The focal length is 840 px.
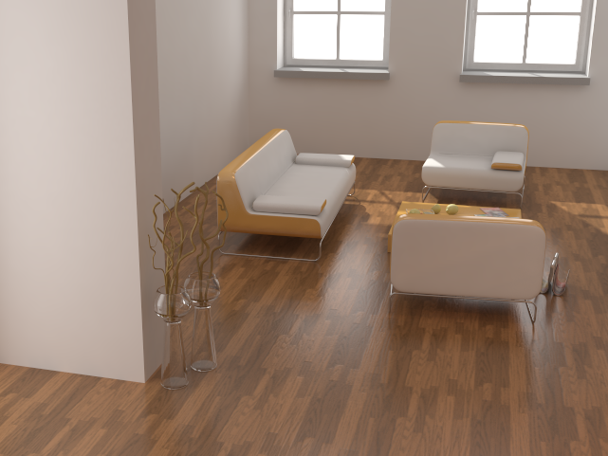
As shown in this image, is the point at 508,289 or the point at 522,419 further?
the point at 508,289

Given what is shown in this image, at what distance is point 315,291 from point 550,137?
4.71m

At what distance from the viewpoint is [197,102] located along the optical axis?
8.32m

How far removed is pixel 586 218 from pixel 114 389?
4856 mm

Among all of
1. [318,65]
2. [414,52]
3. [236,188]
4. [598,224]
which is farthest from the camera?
[318,65]

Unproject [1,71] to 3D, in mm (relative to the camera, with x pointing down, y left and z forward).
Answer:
(-795, 1534, 4159)

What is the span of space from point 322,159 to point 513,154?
183 cm

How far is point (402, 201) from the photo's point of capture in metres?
7.56

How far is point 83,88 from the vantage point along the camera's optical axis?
4087 mm

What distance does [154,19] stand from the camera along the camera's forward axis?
425cm

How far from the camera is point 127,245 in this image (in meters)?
4.28

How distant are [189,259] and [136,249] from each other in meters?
2.17

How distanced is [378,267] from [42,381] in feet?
9.07

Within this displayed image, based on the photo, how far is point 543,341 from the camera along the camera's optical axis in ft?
16.9

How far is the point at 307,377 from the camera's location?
15.1ft

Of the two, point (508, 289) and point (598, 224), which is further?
point (598, 224)

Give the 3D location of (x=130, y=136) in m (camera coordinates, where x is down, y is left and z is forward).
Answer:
(-0.46, 0.86, 4.11)

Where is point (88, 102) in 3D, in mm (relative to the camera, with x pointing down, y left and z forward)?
(-622, 1068, 4103)

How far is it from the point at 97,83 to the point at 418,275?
7.81 ft

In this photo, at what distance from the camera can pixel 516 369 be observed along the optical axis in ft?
15.7

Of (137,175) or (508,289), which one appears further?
(508,289)

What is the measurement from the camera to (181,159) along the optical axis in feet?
26.2

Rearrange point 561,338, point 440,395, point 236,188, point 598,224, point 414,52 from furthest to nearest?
1. point 414,52
2. point 598,224
3. point 236,188
4. point 561,338
5. point 440,395
